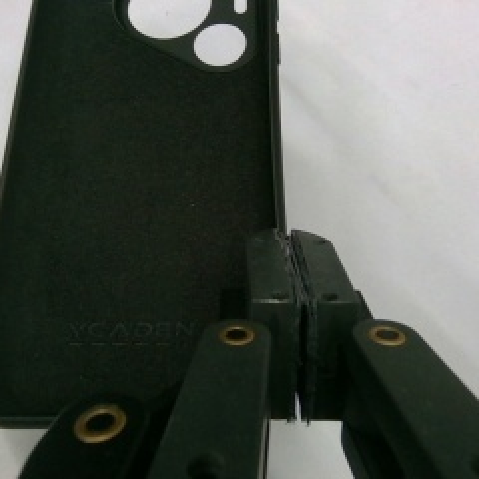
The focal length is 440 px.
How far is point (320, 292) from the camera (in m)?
0.08
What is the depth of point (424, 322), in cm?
16.1
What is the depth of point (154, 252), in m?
0.10
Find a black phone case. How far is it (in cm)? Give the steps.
Pixel: (140, 190)
Endpoints: (1, 188), (248, 234)
Apparent size = sqrt((248 - 1)**2 + (234 - 188)**2) = 251 px
Physical size ~ 5.8 cm
Depth = focal length * physical size / apparent size = 440 * 5.8 / 251 = 10.2 cm
